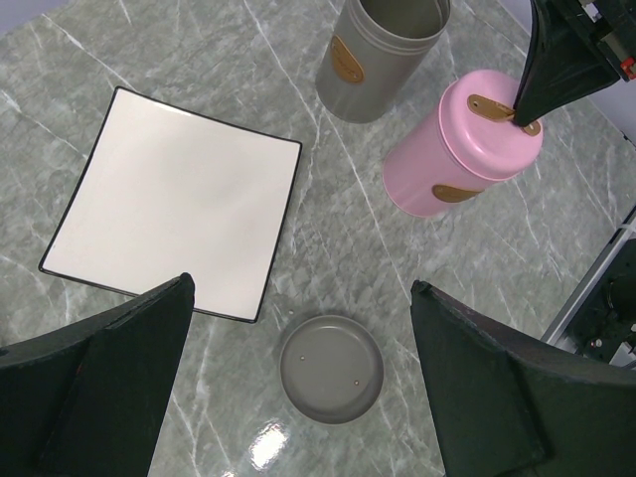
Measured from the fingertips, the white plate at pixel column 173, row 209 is 313 mm away.
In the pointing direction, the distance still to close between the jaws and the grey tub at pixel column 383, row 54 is 307 mm.
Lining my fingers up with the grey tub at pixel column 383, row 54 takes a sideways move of 68 mm right.
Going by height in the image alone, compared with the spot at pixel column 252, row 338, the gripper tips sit higher.
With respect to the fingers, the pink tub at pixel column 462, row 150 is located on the right.
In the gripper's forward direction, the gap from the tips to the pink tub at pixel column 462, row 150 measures 209 mm.
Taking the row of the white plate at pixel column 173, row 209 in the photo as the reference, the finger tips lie below it.
